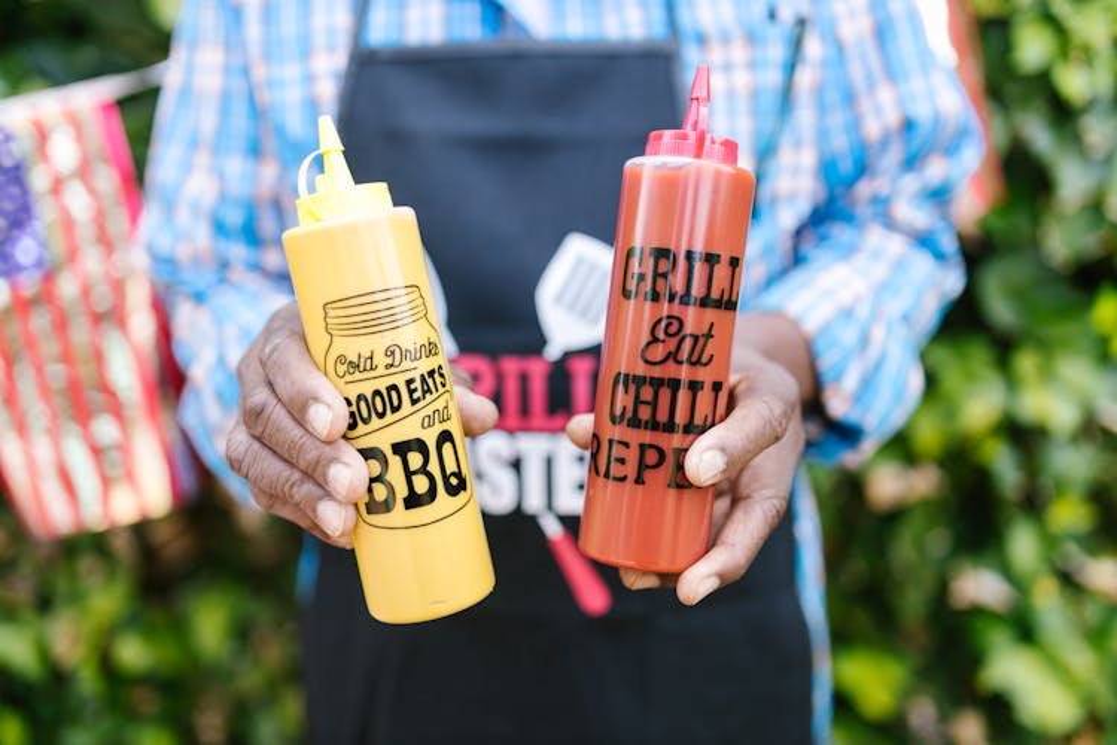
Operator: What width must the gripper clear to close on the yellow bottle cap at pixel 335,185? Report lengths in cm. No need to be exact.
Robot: I'd estimate 4cm.
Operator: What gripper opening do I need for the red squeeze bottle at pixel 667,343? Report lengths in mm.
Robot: About 51mm across.
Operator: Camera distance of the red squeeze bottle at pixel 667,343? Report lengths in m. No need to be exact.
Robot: Around 0.61m.
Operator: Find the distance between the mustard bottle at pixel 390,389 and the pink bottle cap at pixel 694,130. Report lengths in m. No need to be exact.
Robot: That's roughly 0.16m.
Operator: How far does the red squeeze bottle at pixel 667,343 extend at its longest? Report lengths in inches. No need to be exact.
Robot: About 8in, I think.
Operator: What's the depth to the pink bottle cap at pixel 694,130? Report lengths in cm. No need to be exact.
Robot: The pink bottle cap at pixel 694,130 sits about 61cm away.
